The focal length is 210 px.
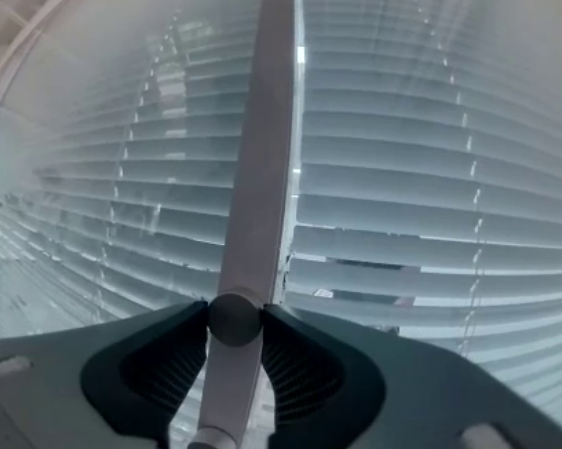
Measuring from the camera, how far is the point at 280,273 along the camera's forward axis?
0.126m

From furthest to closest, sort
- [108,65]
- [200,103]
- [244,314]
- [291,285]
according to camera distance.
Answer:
[108,65], [200,103], [291,285], [244,314]

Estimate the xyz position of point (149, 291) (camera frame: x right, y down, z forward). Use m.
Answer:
(-0.117, 0.064, 0.163)

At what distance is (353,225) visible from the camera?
147mm

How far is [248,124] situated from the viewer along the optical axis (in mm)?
135

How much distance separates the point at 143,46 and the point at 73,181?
227 millimetres

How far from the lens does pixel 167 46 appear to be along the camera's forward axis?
0.193 meters

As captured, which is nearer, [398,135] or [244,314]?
[244,314]

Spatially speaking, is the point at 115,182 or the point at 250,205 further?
the point at 115,182

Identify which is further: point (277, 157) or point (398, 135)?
point (398, 135)

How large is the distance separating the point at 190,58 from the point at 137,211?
0.613ft

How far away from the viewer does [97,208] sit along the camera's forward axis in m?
0.182

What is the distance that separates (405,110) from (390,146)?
39mm

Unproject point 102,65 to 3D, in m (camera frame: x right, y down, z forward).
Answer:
(-0.290, -0.270, 0.212)

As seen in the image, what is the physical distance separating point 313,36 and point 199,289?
261 millimetres

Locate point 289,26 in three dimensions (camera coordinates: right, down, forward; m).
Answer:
(0.014, -0.155, 0.126)

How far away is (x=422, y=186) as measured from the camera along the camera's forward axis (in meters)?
0.146

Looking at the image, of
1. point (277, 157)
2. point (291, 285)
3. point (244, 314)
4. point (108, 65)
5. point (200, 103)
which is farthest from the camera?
point (108, 65)

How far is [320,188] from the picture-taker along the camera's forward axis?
152mm

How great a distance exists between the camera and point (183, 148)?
17.2 centimetres

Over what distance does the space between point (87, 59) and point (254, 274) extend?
19.82 inches

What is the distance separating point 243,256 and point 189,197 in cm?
8.4

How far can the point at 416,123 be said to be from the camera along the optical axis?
15.0 centimetres
